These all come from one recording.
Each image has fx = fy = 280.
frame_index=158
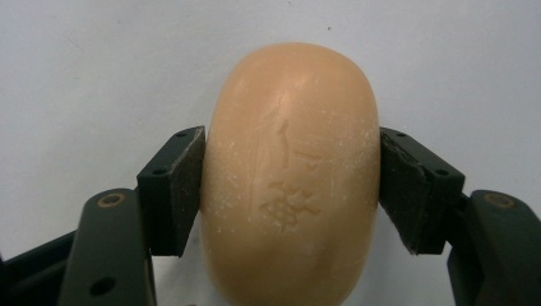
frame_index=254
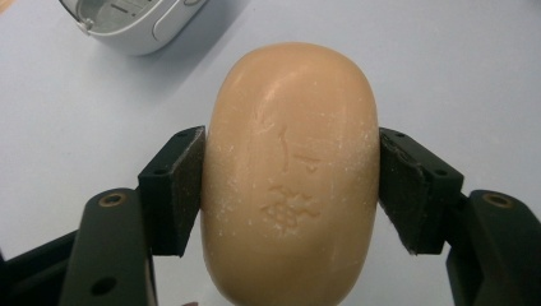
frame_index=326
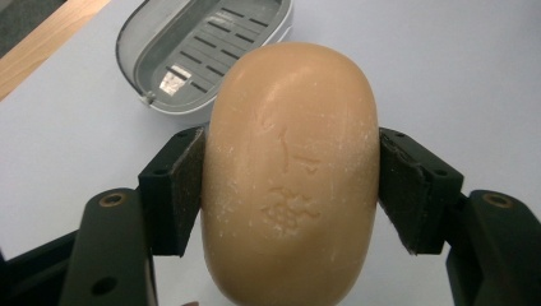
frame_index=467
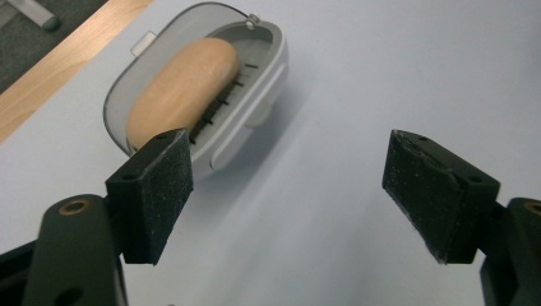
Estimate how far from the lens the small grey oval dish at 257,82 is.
About 6.6 in.

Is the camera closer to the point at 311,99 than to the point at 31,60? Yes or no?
yes

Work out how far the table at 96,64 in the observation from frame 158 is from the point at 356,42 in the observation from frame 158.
My estimate is 4.4 in.

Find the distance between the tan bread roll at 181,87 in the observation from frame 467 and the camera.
Maybe 6.3 in.

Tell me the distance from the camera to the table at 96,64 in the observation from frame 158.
4.6 in from the camera.

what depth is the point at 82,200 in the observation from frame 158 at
Its depth is about 4.4 in.

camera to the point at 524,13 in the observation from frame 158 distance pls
Somewhere near 4.7 in.

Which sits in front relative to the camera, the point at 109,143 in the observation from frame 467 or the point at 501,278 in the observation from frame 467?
Closer: the point at 501,278 in the observation from frame 467

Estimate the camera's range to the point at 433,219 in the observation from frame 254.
2.9 in, roughly.

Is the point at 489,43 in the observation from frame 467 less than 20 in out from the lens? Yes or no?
yes

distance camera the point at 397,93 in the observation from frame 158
The camera is 4.6 in from the point at 397,93 in the observation from frame 158.

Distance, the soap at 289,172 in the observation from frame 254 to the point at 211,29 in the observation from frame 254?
Roughly 7.9 in.

